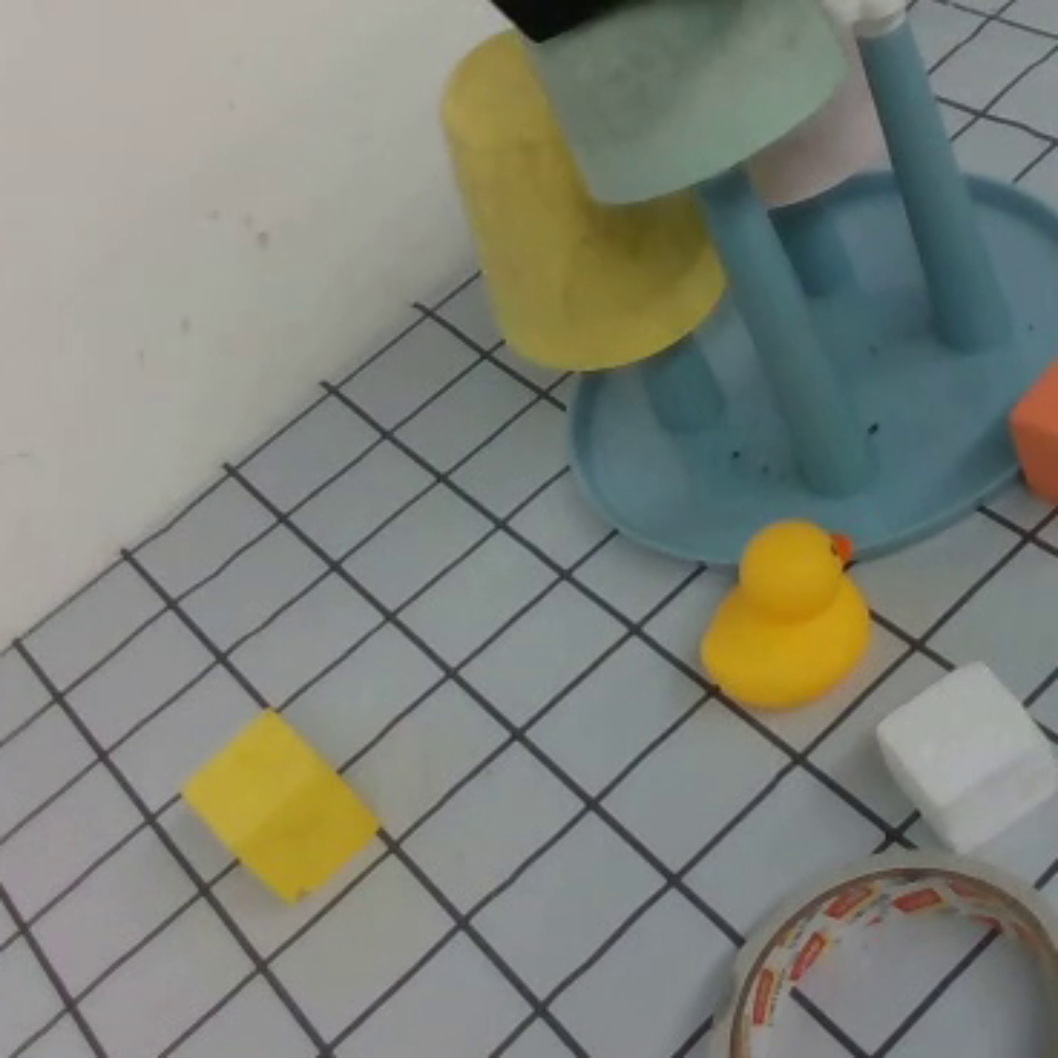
With a horizontal ruler's zero at the left edge of the photo, which has the larger reading, the yellow duck or the yellow block seen at (280, 809)?
a) the yellow duck
b) the yellow block
-> a)
From the camera's view, to catch the yellow duck before it topples sideways into the yellow block seen at (280, 809), put the support on its right or left side?
a) right
b) left
-> b)
